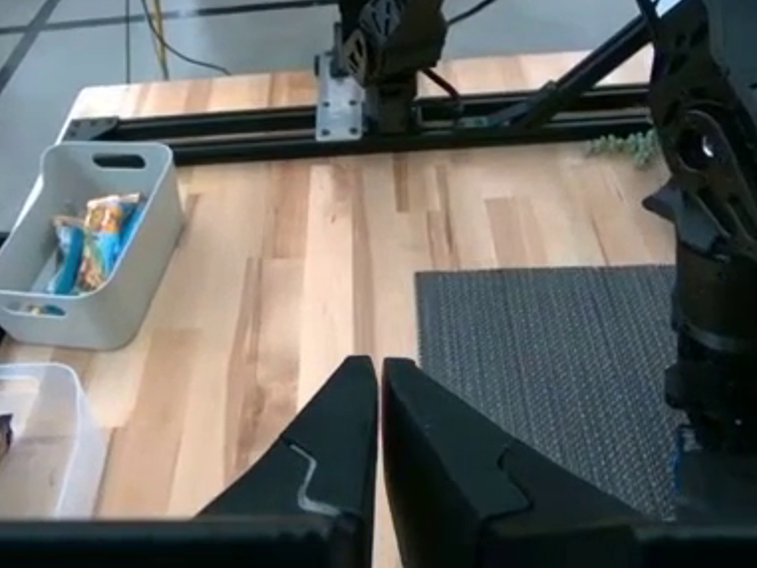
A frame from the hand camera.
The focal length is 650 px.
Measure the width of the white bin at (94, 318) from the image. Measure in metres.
0.222 meters
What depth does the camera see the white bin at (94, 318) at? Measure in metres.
0.522 meters
